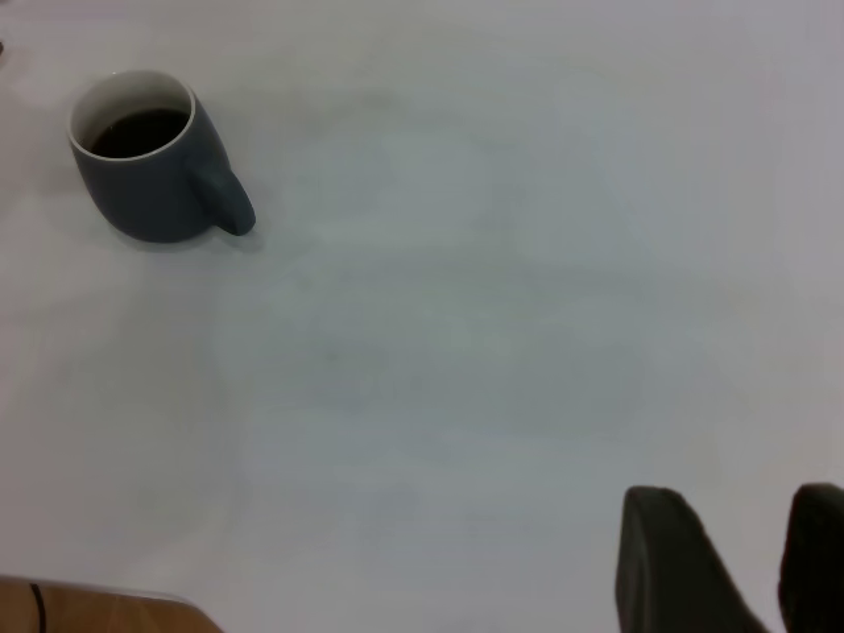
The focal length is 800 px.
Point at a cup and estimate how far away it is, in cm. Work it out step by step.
Location: (153, 164)
Endpoints: (112, 75), (189, 239)
Apparent size = sqrt((189 - 112)^2 + (239 - 75)^2) = 181 px
Actual size ≈ 11.9 cm
Depth = focal length * actual size / apparent size = 800 * 11.9 / 181 = 52.6 cm
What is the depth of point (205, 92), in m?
0.635
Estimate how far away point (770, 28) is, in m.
0.671
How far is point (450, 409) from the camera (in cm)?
50.9
